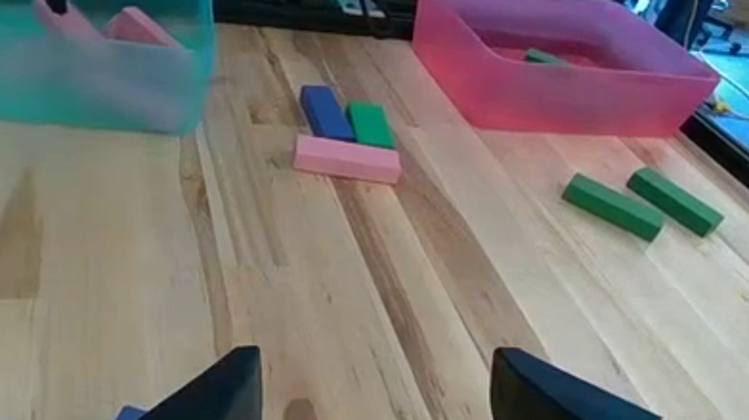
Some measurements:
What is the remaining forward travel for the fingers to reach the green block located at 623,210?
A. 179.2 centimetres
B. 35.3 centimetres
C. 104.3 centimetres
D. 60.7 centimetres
B.
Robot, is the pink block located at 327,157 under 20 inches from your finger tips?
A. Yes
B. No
A.
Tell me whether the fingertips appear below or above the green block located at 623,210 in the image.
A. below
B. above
A.
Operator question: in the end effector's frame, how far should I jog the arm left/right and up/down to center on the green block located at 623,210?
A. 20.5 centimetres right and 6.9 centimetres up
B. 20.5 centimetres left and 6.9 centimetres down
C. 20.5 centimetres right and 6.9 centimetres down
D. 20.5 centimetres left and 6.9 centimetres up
C.
